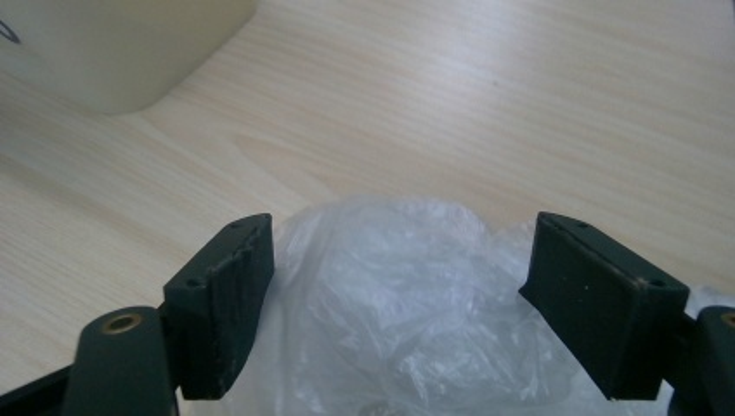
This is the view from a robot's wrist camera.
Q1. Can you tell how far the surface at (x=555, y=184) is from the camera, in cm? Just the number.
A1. 21

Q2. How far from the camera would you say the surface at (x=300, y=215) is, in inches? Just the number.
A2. 7

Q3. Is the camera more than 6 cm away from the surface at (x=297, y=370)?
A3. yes

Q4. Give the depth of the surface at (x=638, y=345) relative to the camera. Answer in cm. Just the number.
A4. 7

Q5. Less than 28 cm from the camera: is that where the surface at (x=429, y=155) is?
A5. yes

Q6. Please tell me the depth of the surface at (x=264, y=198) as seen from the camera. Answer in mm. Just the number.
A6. 188

